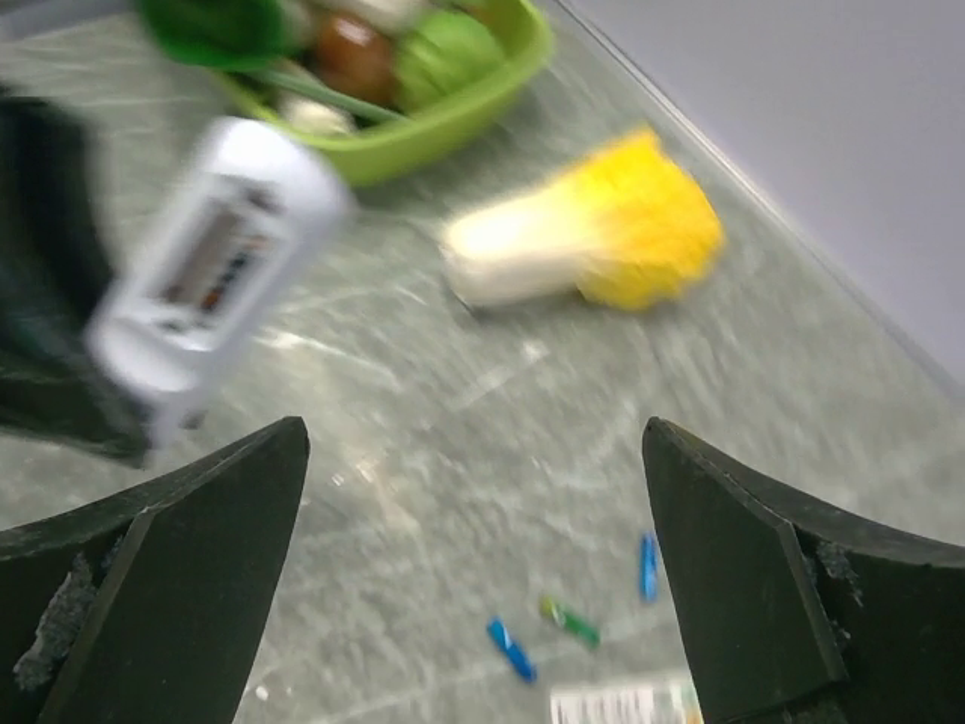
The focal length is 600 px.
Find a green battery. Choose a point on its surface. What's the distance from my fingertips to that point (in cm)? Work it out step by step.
Where the fingertips would meet: pixel (472, 432), depth ≈ 14.9 cm
Green battery: pixel (551, 610), depth ≈ 39.0 cm
Ahead = object depth - fingertip depth = 39.0 - 14.9 = 24.1 cm
Right of the fingertips ≈ 4.3 cm
Down from the fingertips ≈ 14.7 cm
Distance = √(ahead² + right² + down²) = √(24.1² + 4.3² + 14.7²) = 28.6 cm
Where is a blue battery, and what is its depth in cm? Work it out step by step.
Location: (498, 632)
Opposite edges: (490, 621), (534, 681)
Apparent size = √((534 - 490)² + (681 - 621)²) = 74 px
Physical size ≈ 4.5 cm
Depth = focal length × physical size / apparent size = 600 × 4.5 / 74 = 36.5 cm
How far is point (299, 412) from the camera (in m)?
0.427
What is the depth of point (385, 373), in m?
0.451
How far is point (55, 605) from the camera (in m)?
0.065
